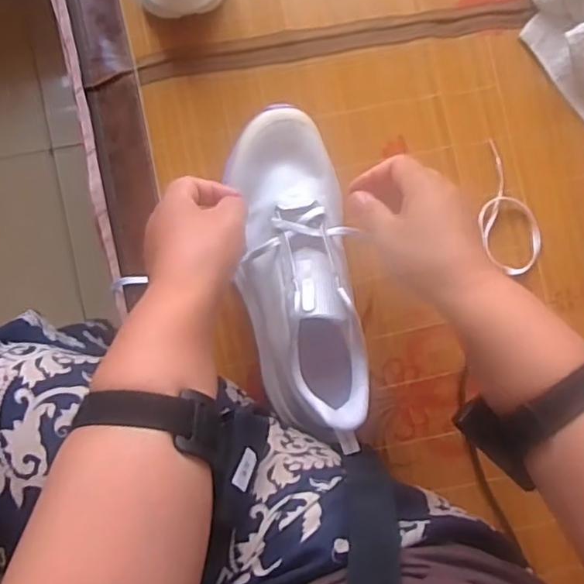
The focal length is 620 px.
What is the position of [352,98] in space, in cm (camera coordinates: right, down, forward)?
(5.4, -17.5, 59.1)

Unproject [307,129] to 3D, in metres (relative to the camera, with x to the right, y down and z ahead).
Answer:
(0.012, -0.130, 0.520)

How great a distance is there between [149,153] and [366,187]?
0.210m

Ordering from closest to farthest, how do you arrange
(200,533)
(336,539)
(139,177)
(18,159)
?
(200,533), (336,539), (139,177), (18,159)

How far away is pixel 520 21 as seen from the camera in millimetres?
635

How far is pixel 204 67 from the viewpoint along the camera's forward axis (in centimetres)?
58.3

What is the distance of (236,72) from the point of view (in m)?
0.583

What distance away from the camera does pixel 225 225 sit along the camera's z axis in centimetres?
40.2

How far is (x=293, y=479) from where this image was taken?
39.0 centimetres

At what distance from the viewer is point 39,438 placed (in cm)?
34.0

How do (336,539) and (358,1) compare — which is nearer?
(336,539)

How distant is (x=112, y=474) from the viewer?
291 mm

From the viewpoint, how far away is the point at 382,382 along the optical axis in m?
0.567

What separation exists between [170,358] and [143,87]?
33.4cm

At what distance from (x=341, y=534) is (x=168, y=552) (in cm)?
12.2

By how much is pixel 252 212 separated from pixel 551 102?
33.0 cm

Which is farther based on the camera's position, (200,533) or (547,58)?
(547,58)

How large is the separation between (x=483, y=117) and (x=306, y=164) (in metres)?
0.204

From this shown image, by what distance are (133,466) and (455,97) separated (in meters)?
0.473

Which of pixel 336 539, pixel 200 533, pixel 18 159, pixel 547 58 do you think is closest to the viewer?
pixel 200 533

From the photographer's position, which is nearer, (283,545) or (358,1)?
(283,545)

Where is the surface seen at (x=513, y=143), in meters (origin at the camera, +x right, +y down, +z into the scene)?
(0.210, -0.139, 0.611)

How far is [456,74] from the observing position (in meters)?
0.613
